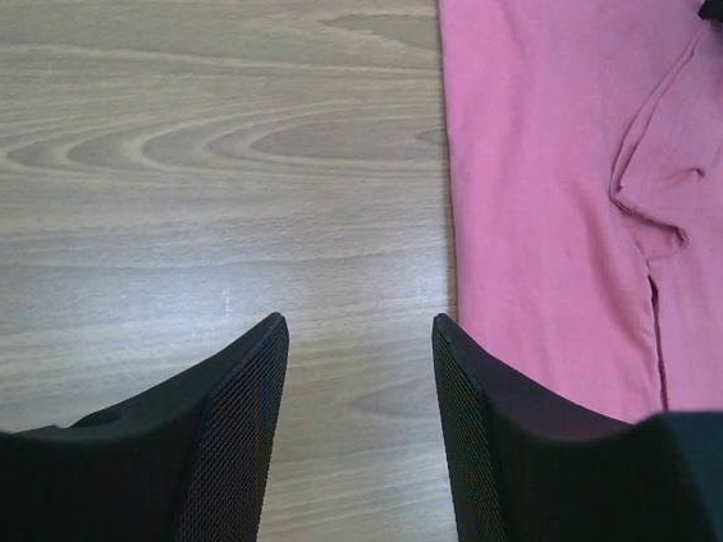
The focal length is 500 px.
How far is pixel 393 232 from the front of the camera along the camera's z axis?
0.930 feet

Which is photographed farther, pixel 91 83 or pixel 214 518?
pixel 91 83

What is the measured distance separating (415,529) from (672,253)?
0.225 m

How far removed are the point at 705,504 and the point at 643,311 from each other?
0.302m

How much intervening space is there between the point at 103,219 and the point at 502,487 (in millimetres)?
250

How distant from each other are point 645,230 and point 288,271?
0.711 feet

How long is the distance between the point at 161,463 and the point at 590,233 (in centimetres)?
28.6

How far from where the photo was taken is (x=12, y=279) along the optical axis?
0.811 feet

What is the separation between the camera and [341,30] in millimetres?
295

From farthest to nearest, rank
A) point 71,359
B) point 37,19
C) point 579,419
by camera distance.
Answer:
1. point 37,19
2. point 71,359
3. point 579,419

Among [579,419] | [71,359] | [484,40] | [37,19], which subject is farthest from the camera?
[484,40]

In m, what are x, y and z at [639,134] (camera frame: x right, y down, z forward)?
(0.179, -0.088, 0.314)

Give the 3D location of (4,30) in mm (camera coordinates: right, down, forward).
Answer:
(-186, -126, 263)

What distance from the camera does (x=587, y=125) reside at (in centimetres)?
30.9

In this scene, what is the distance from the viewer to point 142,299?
0.256 meters

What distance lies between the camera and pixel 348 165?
0.285 meters

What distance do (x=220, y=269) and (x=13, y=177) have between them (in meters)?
0.112

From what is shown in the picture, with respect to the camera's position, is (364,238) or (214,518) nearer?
(214,518)

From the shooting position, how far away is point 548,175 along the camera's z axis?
29.7 cm

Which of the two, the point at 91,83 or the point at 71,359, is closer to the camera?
the point at 71,359

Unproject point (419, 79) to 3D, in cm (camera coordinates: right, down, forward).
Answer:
(3.5, -11.6, 30.0)

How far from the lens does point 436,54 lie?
30.4cm

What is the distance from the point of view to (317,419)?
10.33 inches
